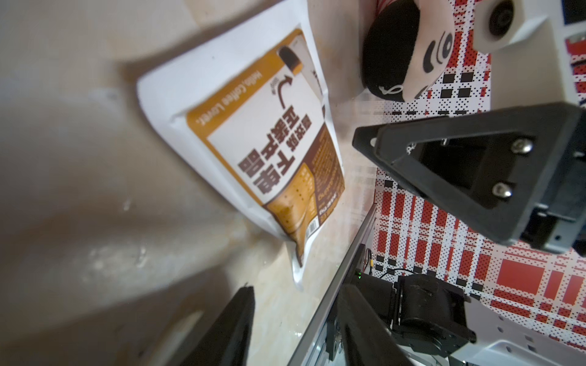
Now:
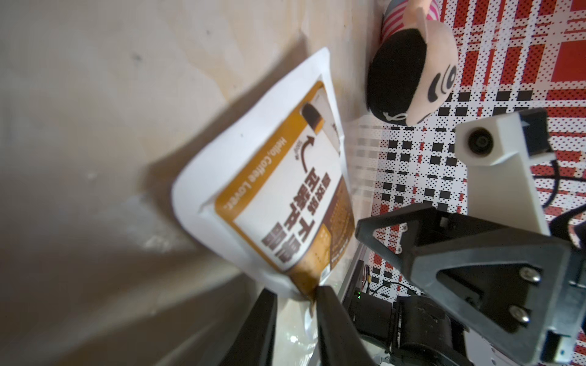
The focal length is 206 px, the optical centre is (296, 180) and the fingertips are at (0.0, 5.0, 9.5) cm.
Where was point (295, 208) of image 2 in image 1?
[273, 139]
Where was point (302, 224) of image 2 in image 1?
[281, 156]
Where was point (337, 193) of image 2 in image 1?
[320, 139]
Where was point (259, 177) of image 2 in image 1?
[233, 102]
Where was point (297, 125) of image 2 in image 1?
[273, 64]
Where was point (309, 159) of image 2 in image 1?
[286, 96]
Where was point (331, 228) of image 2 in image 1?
[314, 170]
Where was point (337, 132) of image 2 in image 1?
[318, 82]
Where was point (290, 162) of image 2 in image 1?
[266, 94]
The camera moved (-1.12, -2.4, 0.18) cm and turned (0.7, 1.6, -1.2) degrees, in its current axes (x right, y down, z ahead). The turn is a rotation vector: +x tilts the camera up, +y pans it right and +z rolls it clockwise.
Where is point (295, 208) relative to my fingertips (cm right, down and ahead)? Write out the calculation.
Match in image 1: (273, 139)
Lens distortion: small
With the camera's turn undone = (273, 139) rotated by (-0.7, -1.6, 1.2) degrees = (268, 141)
Disparity in y = 141 - 208 = -67 px
Pixels from centre = 141 - 180 = -39 px
Depth = (focal length × move down - pixels from centre × move ahead) / disparity = (206 × (-2.4) - (-39) × 0.18) / (-67) = (-494.4 - (-7.02)) / (-67) = -487.38 / (-67) = 7.3 cm
Right of the camera = (x - centre x) × depth / focal length = (295 - 296) × 7.3 / 206 = 0.0 cm
Down from the camera = (y - centre y) × depth / focal length = (208 - 180) × 7.3 / 206 = 1.0 cm
Offset = (right, down, depth) - fingertips = (0.0, 1.0, 7.3) - (0.0, 5.0, 9.5) = (0.0, -4.0, -2.2) cm
Is that point where the fingertips would close? no
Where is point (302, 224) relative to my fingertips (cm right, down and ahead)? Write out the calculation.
Match in image 1: (281, 156)
Lens distortion: small
With the camera's turn undone = (281, 156) rotated by (-0.7, -1.6, 1.2) degrees = (276, 158)
Disparity in y = 158 - 224 = -66 px
Pixels from centre = 158 - 180 = -22 px
Depth = (focal length × move down - pixels from centre × move ahead) / disparity = (206 × (-2.4) - (-22) × 0.18) / (-66) = (-494.4 - (-3.96)) / (-66) = -490.44 / (-66) = 7.4 cm
Right of the camera = (x - centre x) × depth / focal length = (302 - 296) × 7.4 / 206 = 0.2 cm
Down from the camera = (y - centre y) × depth / focal length = (224 - 180) × 7.4 / 206 = 1.6 cm
Offset = (right, down, depth) - fingertips = (0.2, 1.6, 7.4) - (0.0, 5.0, 9.5) = (0.2, -3.4, -2.1) cm
Is that point where the fingertips would close? no
